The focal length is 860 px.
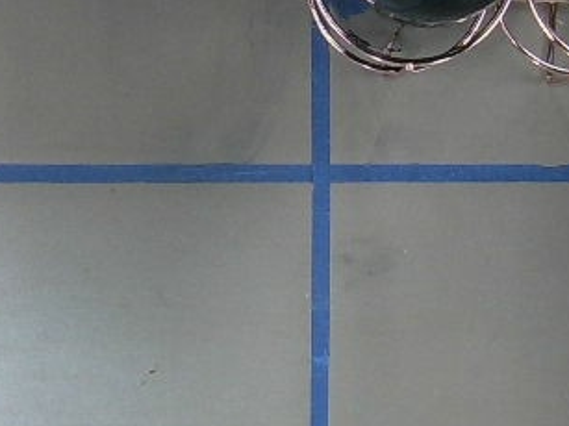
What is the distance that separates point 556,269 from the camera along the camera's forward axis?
46.3 cm

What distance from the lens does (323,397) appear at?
1.560ft

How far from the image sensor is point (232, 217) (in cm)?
46.7

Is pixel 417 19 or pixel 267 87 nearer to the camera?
pixel 417 19

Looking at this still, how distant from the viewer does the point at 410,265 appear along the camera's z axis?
1.529ft

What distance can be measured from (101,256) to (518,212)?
0.748ft

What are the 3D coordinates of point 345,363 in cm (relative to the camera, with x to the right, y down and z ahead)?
(3.4, 8.4, 47.3)

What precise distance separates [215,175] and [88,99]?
3.06 inches

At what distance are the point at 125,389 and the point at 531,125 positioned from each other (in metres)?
0.265

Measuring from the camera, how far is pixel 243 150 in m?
0.462

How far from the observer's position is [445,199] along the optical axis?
461mm

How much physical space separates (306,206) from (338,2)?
4.30 inches

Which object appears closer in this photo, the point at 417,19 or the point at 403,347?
the point at 417,19

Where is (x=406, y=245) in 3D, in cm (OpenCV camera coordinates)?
(6.7, 1.8, 46.5)

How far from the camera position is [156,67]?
459 millimetres

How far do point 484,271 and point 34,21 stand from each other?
27.4 centimetres

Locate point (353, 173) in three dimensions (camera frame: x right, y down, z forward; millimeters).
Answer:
(37, -21, 462)

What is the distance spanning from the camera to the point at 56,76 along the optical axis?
462mm

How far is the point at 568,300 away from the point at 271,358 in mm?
167

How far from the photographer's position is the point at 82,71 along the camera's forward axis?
0.461 metres

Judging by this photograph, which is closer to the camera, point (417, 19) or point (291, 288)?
point (417, 19)
